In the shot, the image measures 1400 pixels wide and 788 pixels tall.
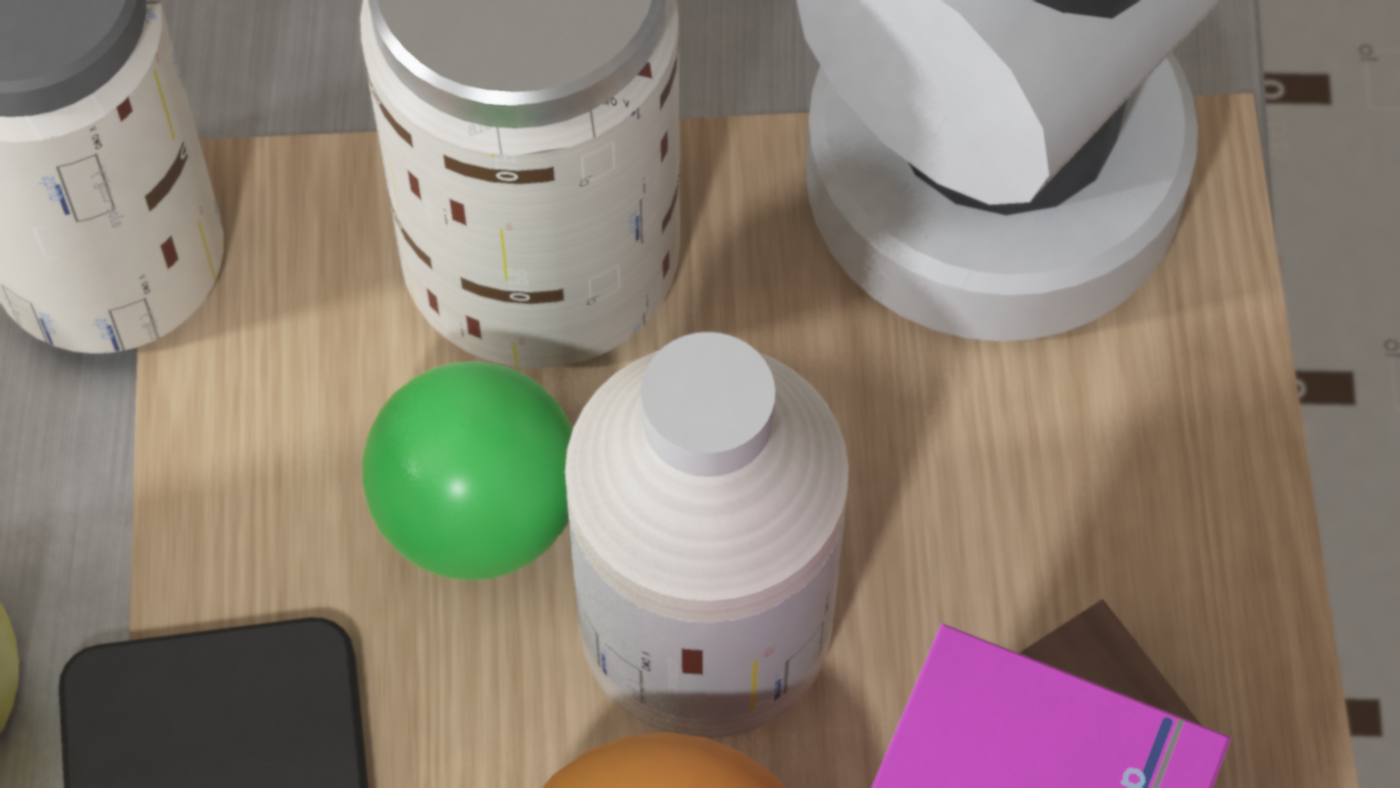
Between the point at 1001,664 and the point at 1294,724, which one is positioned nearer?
the point at 1001,664

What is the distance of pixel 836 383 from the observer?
0.850m

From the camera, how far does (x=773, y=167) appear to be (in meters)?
0.880

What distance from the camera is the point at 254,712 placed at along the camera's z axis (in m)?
0.800

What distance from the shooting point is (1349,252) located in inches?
75.01

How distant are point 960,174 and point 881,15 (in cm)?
5.3

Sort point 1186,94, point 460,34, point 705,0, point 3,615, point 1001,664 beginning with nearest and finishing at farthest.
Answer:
point 1001,664, point 460,34, point 3,615, point 1186,94, point 705,0

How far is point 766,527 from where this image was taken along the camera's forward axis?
716 mm

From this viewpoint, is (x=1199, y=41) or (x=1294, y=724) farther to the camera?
(x=1199, y=41)

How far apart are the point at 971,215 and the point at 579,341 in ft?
0.361

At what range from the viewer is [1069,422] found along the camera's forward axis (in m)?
0.846

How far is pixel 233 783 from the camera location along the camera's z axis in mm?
791

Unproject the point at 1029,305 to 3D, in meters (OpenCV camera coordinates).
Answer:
(0.088, -0.024, 0.834)

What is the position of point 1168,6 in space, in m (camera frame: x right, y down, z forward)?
(0.114, -0.095, 0.761)

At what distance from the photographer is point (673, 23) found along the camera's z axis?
758 millimetres

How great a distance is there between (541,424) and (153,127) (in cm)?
12.2

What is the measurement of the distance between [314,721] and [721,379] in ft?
0.551
